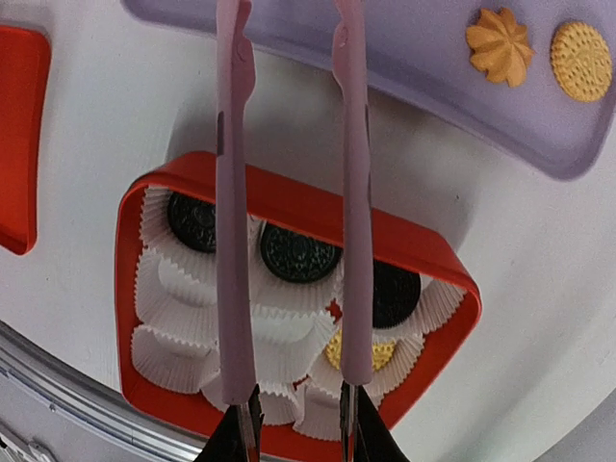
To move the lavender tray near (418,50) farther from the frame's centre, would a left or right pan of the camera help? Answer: left
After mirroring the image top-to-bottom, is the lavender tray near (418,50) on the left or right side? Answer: right
